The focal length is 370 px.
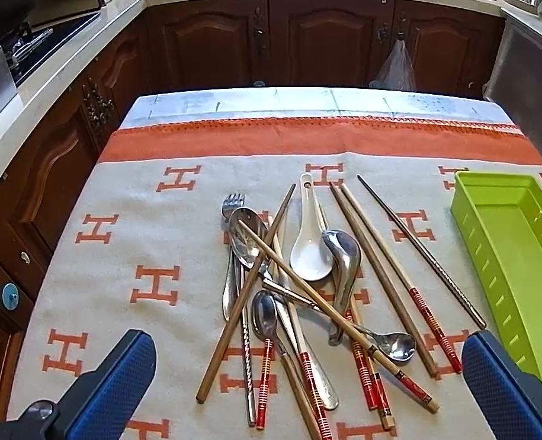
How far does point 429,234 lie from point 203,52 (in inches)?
35.16

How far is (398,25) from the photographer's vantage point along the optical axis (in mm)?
923

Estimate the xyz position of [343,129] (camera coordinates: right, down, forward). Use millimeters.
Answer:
(99, -125, 487)

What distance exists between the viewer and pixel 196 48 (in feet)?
3.222

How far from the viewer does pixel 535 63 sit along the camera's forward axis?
73.8 cm

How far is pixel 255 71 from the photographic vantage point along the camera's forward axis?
3.432ft

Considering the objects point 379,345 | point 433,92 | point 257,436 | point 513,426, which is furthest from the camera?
point 433,92

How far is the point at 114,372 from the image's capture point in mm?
87

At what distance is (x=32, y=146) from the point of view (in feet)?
1.524

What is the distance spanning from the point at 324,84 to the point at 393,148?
0.702m

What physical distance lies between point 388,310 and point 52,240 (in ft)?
1.710

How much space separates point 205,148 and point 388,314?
310 millimetres

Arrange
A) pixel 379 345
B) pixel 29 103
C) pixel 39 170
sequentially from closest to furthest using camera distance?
pixel 379 345 < pixel 29 103 < pixel 39 170

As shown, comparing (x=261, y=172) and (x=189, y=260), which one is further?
(x=261, y=172)

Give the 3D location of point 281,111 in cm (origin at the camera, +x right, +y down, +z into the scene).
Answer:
(1.3, -16.4, 53.4)

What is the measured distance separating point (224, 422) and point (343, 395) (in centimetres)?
9.5

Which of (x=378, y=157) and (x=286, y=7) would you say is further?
(x=286, y=7)

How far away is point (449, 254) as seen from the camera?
1.121ft

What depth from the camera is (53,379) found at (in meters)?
0.264

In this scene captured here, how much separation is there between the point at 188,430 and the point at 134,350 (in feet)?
0.617

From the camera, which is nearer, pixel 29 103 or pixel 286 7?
pixel 29 103

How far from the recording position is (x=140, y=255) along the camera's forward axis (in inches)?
14.04

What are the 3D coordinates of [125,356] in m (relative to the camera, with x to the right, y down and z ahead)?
(-0.043, 0.039, 0.094)
